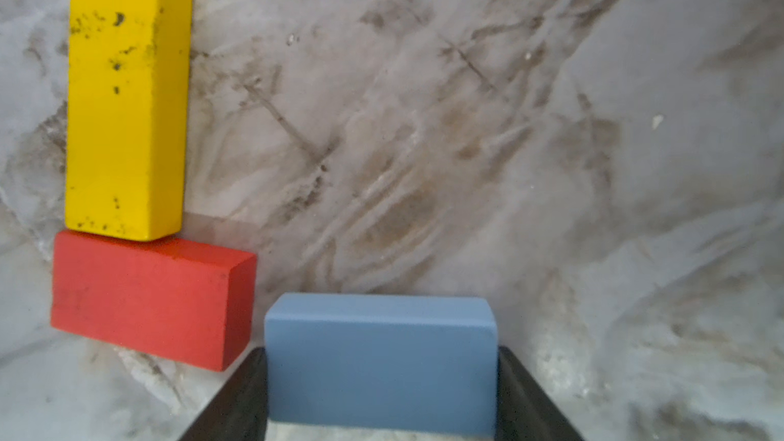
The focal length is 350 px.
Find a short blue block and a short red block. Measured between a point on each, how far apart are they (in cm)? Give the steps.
Short blue block: pixel (380, 364), depth ~ 8.7 cm
Short red block: pixel (146, 300), depth ~ 10.0 cm
Difference in the image plane ~ 6.9 cm
Depth difference = 10.0 - 8.7 = 1.3 cm
Distance = sqrt(difference in the image plane**2 + depth difference**2) = sqrt(6.9**2 + 1.3**2) = 7.0 cm
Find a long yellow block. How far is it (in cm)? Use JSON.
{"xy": [128, 66], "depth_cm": 9.8}
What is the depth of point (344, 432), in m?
0.109
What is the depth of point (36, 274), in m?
0.126
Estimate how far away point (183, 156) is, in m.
0.110
